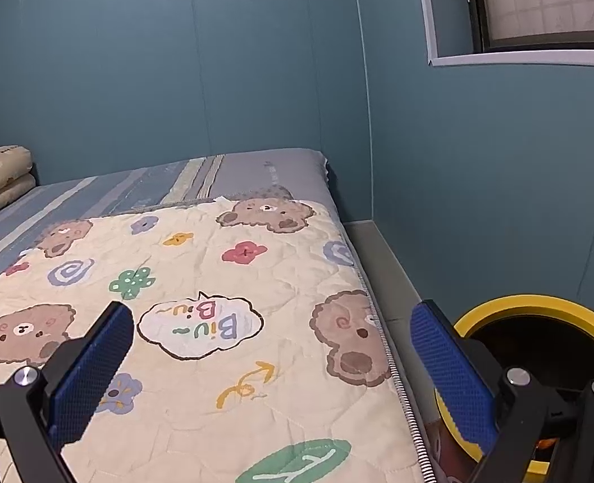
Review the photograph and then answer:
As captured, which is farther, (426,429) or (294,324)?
(294,324)

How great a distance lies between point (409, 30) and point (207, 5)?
1084 mm

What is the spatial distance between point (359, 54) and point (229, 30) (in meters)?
0.689

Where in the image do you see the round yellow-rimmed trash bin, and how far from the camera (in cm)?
(552, 306), 37.3 cm

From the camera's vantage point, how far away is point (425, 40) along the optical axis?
889 mm

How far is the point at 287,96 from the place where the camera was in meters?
1.673

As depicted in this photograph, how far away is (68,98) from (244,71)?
1.077 meters

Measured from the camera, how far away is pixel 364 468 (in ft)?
0.851

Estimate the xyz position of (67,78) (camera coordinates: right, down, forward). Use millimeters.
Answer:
(-1338, -920, 1518)

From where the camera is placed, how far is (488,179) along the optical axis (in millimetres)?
723

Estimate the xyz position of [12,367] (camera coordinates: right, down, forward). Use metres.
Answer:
(-0.443, 0.219, 0.383)

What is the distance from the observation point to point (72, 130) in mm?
1658

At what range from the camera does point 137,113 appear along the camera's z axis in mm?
1657

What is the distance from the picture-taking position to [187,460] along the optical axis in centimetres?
28.2

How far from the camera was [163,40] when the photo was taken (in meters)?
1.494

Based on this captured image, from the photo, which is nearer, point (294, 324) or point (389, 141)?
point (294, 324)

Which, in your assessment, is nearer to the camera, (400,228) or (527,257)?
(527,257)

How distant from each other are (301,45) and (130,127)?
1038 mm
